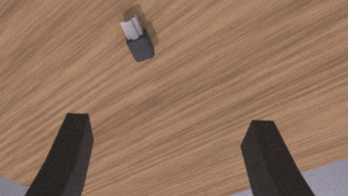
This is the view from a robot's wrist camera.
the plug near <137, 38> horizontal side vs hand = Left.
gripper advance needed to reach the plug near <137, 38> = 10.6 centimeters.
